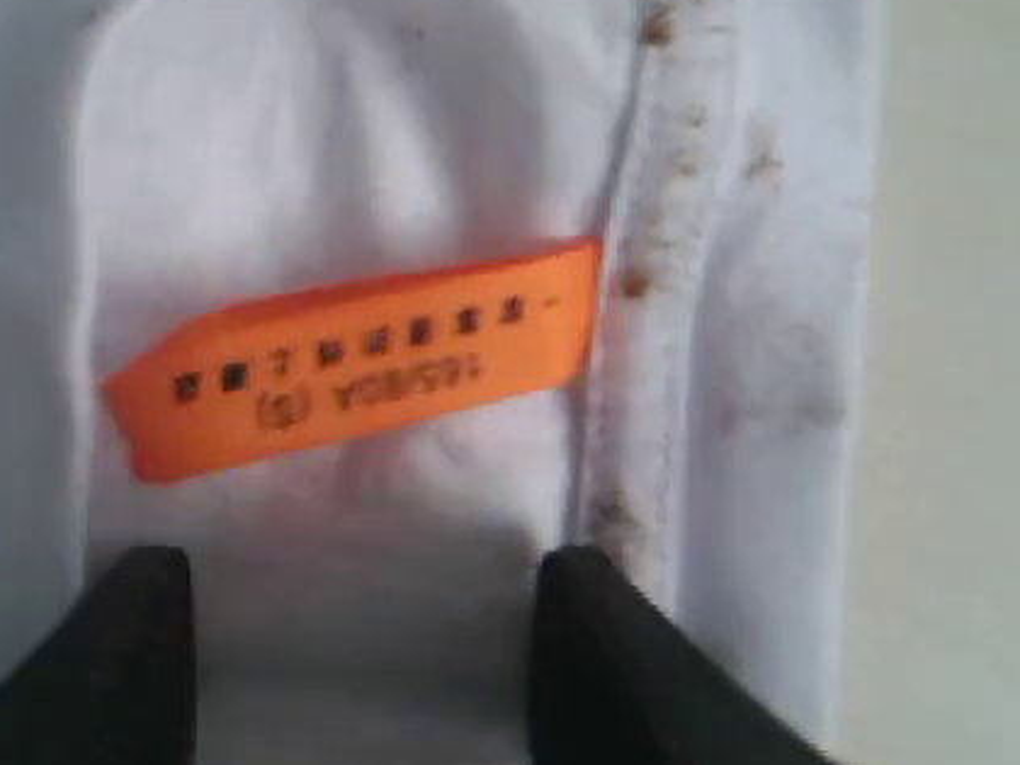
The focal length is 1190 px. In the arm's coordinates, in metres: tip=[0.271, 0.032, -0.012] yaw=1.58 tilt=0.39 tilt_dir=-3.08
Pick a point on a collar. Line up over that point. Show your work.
Collar: pixel (666, 207)
Spot straight below the gripper: (372, 634)
Error right in the image ≈ 0.029 m
Error up in the image ≈ 0.044 m
Image right, in the arm's axes = (cos(yaw), sin(yaw)) = (cos(1.58), sin(1.58)) = (-0.009, 1.000)
Image up, in the arm's axes = (-sin(yaw), cos(yaw)) = (-1.000, -0.009)
Move = error right * image right + error up * image up = 0.029 * (-0.009, 1.000) + 0.044 * (-1.000, -0.009) = (-0.044, 0.029) m
New position = tip + move = (0.271, 0.032) + (-0.044, 0.029) = (0.227, 0.061) m
Distance to move = sqrt((-0.044)^2 + 0.029^2) = 0.053 m
Lined up to begin with (within 0.02 m)? 0.053 >= 0.02, so no
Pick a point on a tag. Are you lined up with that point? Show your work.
Tag: pixel (350, 358)
Spot straight below the gripper: (372, 634)
Error right in the image ≈ -0.003 m
Error up in the image ≈ 0.028 m
Image right, in the arm's axes = (cos(yaw), sin(yaw)) = (cos(1.58), sin(1.58)) = (-0.009, 1.000)
Image up, in the arm's axes = (-sin(yaw), cos(yaw)) = (-1.000, -0.009)
Move = error right * image right + error up * image up = -0.003 * (-0.009, 1.000) + 0.028 * (-1.000, -0.009) = (-0.028, -0.003) m
New position = tip + move = (0.271, 0.032) + (-0.028, -0.003) = (0.243, 0.029) m
Distance to move = sqrt((-0.028)^2 + (-0.003)^2) = 0.028 m
Lined up (within 0.02 m)? 0.028 >= 0.02, so no
